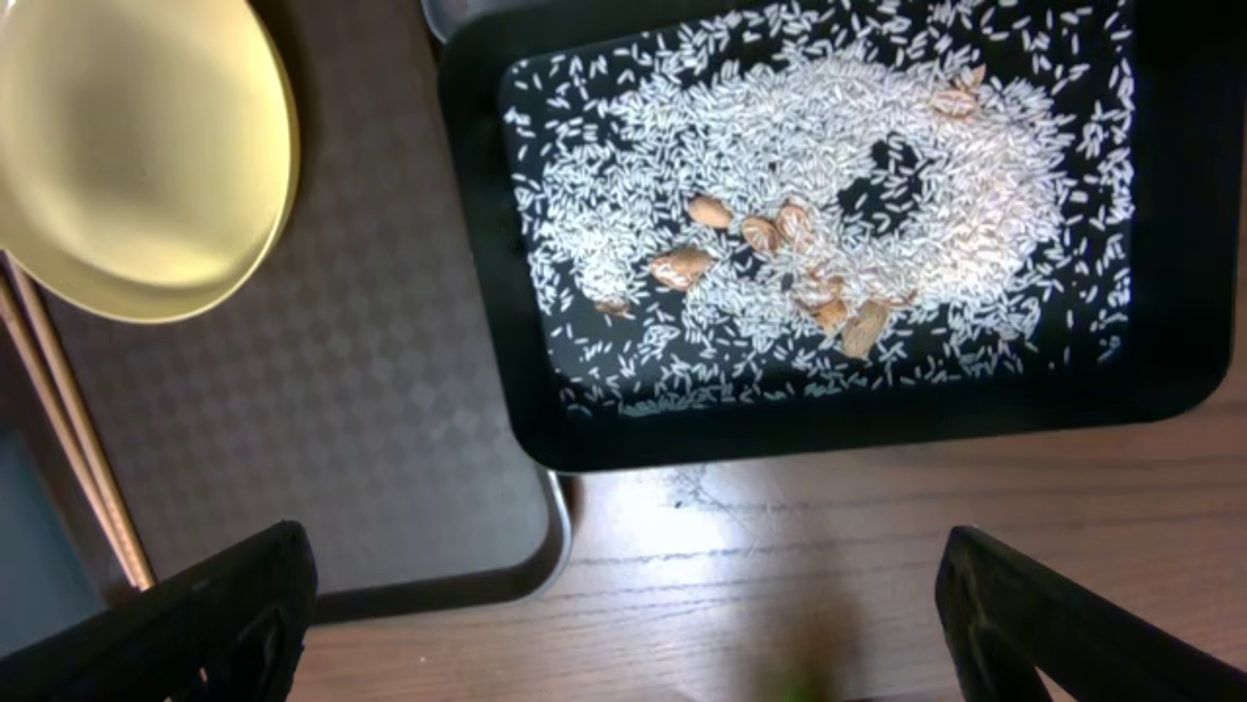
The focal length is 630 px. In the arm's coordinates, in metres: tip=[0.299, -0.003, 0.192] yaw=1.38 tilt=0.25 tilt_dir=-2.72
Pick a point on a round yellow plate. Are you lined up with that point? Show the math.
Round yellow plate: at (149, 127)
Going straight down, the gripper lands at: (683, 327)
Gap right in the image ≈ -0.262 m
Gap up in the image ≈ 0.090 m
Image right, in the arm's axes = (cos(yaw), sin(yaw)) = (cos(1.38), sin(1.38)) = (0.190, 0.982)
Image up, in the arm's axes = (-sin(yaw), cos(yaw)) = (-0.982, 0.190)
Move = gap right × image right + gap up × image up = -0.262 × (0.190, 0.982) + 0.090 × (-0.982, 0.190) = (-0.138, -0.240) m
Goal = tip + move = (0.299, -0.003) + (-0.138, -0.240) = (0.161, -0.243) m
Length of the move = √((-0.138)² + (-0.240)²) = 0.277 m
Lined up (within 0.02 m)? 0.277 ≥ 0.02, so no
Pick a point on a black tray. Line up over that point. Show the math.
Black tray: at (1171, 367)
Going straight down, the gripper lands at: (683, 327)
Gap right in the image ≈ 0.196 m
Gap up in the image ≈ -0.007 m
Image right, in the arm's axes = (cos(yaw), sin(yaw)) = (cos(1.38), sin(1.38)) = (0.190, 0.982)
Image up, in the arm's axes = (-sin(yaw), cos(yaw)) = (-0.982, 0.190)
Move = gap right × image right + gap up × image up = 0.196 × (0.190, 0.982) + (-0.007) × (-0.982, 0.190) = (0.044, 0.191) m
Goal = tip + move = (0.299, -0.003) + (0.044, 0.191) = (0.343, 0.188) m
Length of the move = √(0.044² + 0.191²) = 0.196 m
Already lined up (within 0.02 m)? 0.196 ≥ 0.02, so no
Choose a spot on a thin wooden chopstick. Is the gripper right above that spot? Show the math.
Thin wooden chopstick: at (127, 548)
Going straight down, the gripper lands at: (683, 327)
Gap right in the image ≈ -0.327 m
Gap up in the image ≈ -0.149 m
Image right, in the arm's axes = (cos(yaw), sin(yaw)) = (cos(1.38), sin(1.38)) = (0.190, 0.982)
Image up, in the arm's axes = (-sin(yaw), cos(yaw)) = (-0.982, 0.190)
Move = gap right × image right + gap up × image up = -0.327 × (0.190, 0.982) + (-0.149) × (-0.982, 0.190) = (0.084, -0.349) m
Goal = tip + move = (0.299, -0.003) + (0.084, -0.349) = (0.383, -0.352) m
Length of the move = √(0.084² + (-0.349)²) = 0.359 m
Lined up (within 0.02 m)? 0.359 ≥ 0.02, so no
